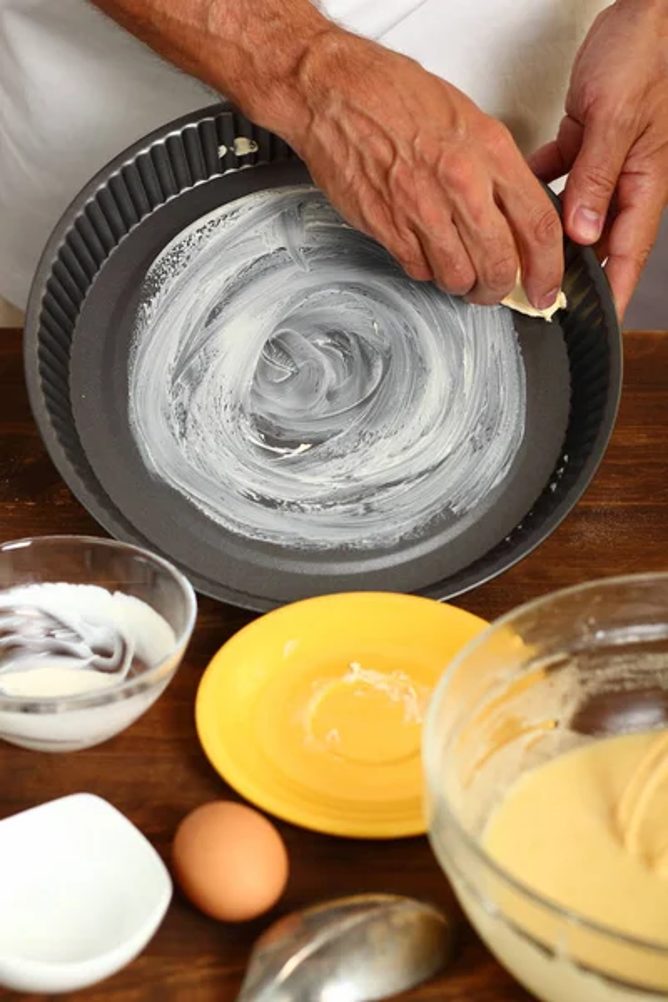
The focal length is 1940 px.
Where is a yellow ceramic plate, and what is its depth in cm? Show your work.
Position in the image: (333, 710)
Edge pixels: (242, 794), (450, 607)
Size in the image = √((450 - 242)² + (794 - 607)²) = 280 px
Real size ≈ 12.0 cm
Distance = focal length × real size / size in the image = 1940 × 12.0 / 280 = 83.1 cm
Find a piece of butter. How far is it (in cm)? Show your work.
Position in the image: (526, 306)
Edge pixels: (501, 299), (563, 308)
Size in the image = √((563 - 501)² + (308 - 299)²) = 63 px
Real size ≈ 3.1 cm
Distance = focal length × real size / size in the image = 1940 × 3.1 / 63 = 95.5 cm
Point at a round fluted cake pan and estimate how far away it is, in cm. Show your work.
Position in the image: (181, 526)
Edge pixels: (35, 281), (571, 506)
Size in the image = √((571 - 35)² + (506 - 281)²) = 581 px
Real size ≈ 27.9 cm
Distance = focal length × real size / size in the image = 1940 × 27.9 / 581 = 93.2 cm
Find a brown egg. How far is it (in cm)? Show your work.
Position in the image: (229, 860)
Edge pixels: (194, 810), (264, 910)
Size in the image = √((264 - 194)² + (910 - 810)²) = 122 px
Real size ≈ 4.7 cm
Distance = focal length × real size / size in the image = 1940 × 4.7 / 122 = 74.7 cm
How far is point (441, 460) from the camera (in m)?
0.948
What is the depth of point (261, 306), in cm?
96.7
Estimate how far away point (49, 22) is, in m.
1.091
